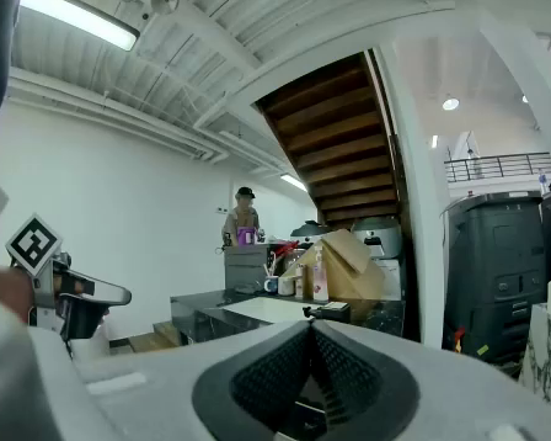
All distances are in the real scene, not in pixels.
- Q: distance between the point at 460,214 and the point at 190,152? No need to be exact. Answer in a sentence.
- The estimated distance from the point at 190,152 to the point at 460,214 is 3135 millimeters.
- Could you work out the distance between the point at 196,315 and the point at 210,295? No need to be exact. Answer in a sentence.
- Measured in 3D, the distance from the point at 196,315 to the point at 210,295 is 284 millimeters.
- depth from camera for the point at 337,59
No need to be exact. Answer in a sentence.
- Looking through the camera, the point at 337,59 is about 1259 millimeters away.
- Check if the point at 190,152 is closer to camera than the point at 380,277.
- No
